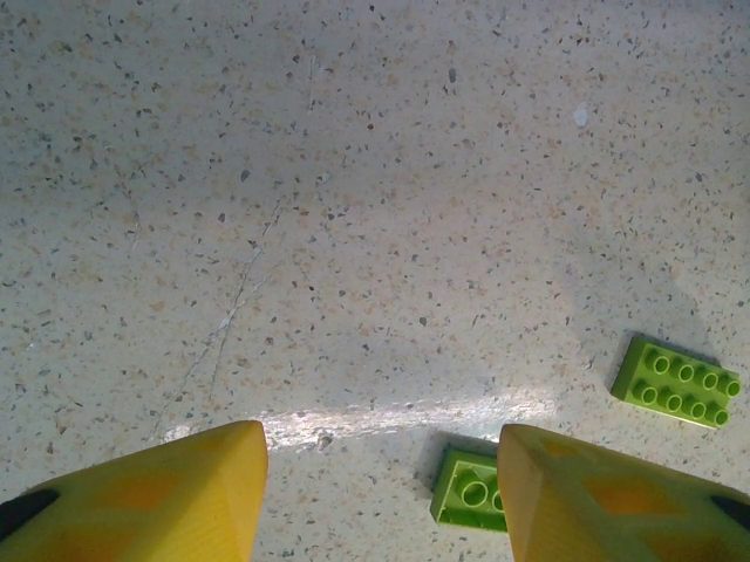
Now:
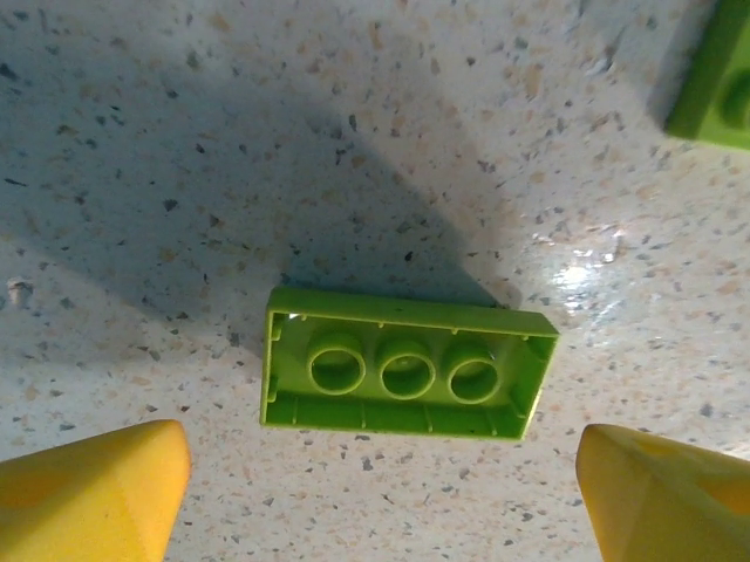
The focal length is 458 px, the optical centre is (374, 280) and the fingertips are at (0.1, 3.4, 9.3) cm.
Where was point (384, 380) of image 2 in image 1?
[494, 501]
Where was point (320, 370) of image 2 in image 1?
[464, 494]
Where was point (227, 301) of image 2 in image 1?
[419, 454]
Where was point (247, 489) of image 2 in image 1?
out of view
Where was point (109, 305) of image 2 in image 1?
[363, 452]
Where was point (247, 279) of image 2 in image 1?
[432, 443]
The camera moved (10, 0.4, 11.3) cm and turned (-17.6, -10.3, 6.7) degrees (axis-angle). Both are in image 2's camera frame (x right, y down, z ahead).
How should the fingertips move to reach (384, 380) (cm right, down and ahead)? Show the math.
In image 1: (494, 501)
Lens distortion: small
Without the rotation = (494, 501) rotated by (17.6, 10.3, -6.7) degrees = (589, 335)
Shift in x = 589 - 384 = 205 px
Pixels from centre = 589 - 374 = 215 px
Depth = (focal length * move right - pixels from centre * move ahead) / shift = (458 * 10 - 215 * 11.3) / 205 = (4580 - 2429.5) / 205 = 2150.5 / 205 = 10.5 cm
Right of the camera = (x - centre x) * depth / focal length = (384 - 374) * 10.5 / 458 = 0.2 cm
Down from the camera = (y - centre y) * depth / focal length = (380 - 280) * 10.5 / 458 = 2.3 cm
From the fingertips = (right, down, depth) - fingertips = (0.2, 2.3, 10.5) - (0.1, 3.4, 9.3) = (0.1, -1.1, 1.2) cm
If I closed now, would that point be between the fingertips? no
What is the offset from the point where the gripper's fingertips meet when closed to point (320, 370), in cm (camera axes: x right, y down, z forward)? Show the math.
In image 1: (464, 494)
Lens distortion: small
Without the rotation = (464, 494) rotated by (17.6, 10.3, -6.7) degrees = (558, 331)
Shift in x = 558 - 320 = 238 px
Pixels from centre = 558 - 374 = 184 px
Depth = (focal length * move right - pixels from centre * move ahead) / shift = (458 * 10 - 184 * 11.3) / 238 = (4580 - 2079.2) / 238 = 2500.8 / 238 = 10.5 cm
Right of the camera = (x - centre x) * depth / focal length = (320 - 374) * 10.5 / 458 = -1.2 cm
Down from the camera = (y - centre y) * depth / focal length = (370 - 280) * 10.5 / 458 = 2.1 cm
From the fingertips = (right, down, depth) - fingertips = (-1.2, 2.1, 10.5) - (0.1, 3.4, 9.3) = (-1.3, -1.3, 1.2) cm
If I closed now, would that point be between the fingertips? no
